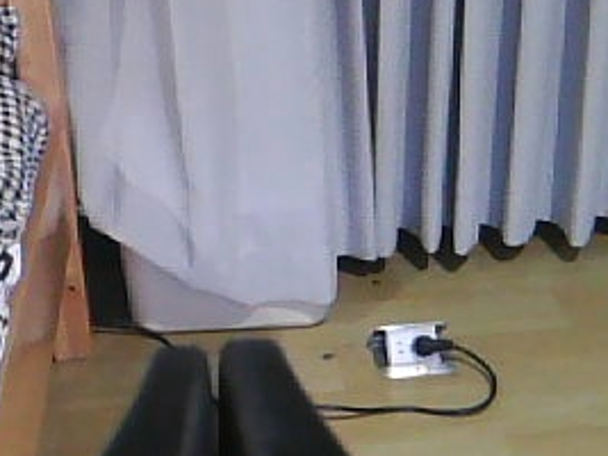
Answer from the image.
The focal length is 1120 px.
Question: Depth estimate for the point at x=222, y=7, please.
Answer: 1654mm.

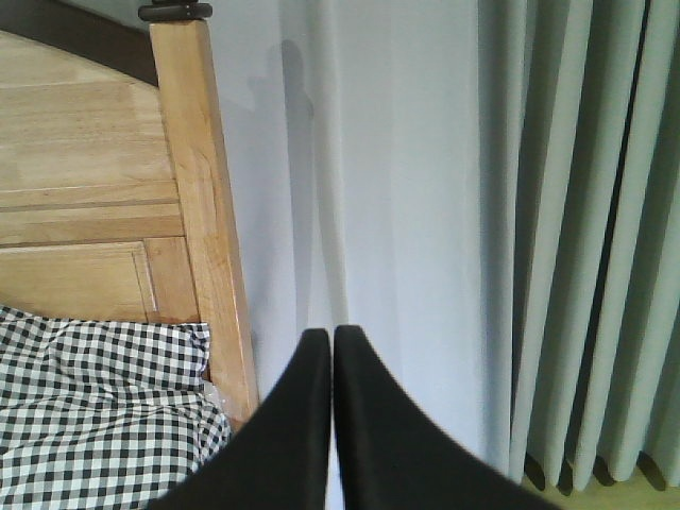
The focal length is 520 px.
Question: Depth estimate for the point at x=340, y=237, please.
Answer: 810mm.

